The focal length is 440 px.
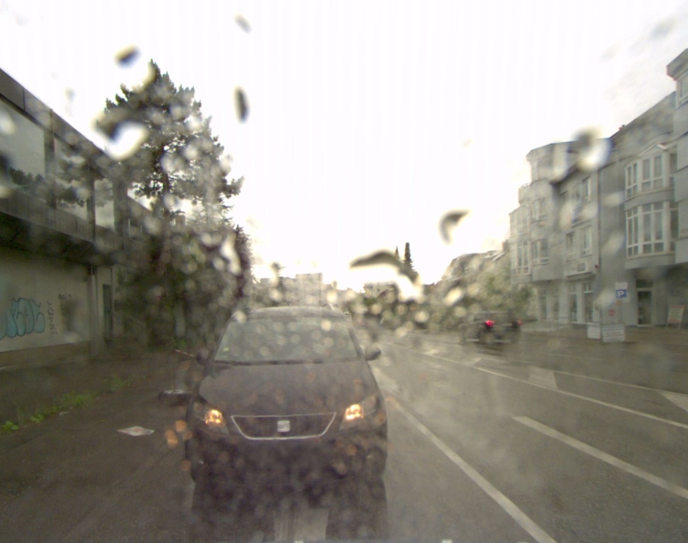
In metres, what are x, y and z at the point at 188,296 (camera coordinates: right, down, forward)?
(-8.45, 1.35, 22.85)

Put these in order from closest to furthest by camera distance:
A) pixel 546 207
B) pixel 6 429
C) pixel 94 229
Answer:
pixel 6 429 → pixel 94 229 → pixel 546 207

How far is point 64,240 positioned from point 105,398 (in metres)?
6.42

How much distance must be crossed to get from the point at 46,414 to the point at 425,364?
1071cm

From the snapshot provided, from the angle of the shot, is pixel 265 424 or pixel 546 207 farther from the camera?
pixel 546 207

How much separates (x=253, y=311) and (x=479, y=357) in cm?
3119

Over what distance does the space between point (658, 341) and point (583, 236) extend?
33.3 feet

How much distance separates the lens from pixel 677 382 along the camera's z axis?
994 centimetres

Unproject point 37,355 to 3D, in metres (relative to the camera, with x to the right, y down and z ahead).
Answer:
(-9.60, 2.61, 12.55)

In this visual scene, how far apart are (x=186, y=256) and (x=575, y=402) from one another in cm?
1782

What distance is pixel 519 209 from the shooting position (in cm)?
3451

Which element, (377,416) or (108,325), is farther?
(108,325)

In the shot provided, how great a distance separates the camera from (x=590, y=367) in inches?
502

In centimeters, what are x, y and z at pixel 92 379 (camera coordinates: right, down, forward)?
(-659, 280, 1056)

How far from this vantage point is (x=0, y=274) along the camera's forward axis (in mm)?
11198

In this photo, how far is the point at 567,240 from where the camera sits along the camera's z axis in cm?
3036

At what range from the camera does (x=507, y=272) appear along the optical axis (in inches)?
1600

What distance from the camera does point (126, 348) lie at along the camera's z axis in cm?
1551

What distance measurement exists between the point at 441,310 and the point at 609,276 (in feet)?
64.4

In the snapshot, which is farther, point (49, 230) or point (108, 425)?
point (49, 230)

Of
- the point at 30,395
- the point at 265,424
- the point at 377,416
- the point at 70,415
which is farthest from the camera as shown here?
the point at 30,395

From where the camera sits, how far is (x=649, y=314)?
29.7 meters

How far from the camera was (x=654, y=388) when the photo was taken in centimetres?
931
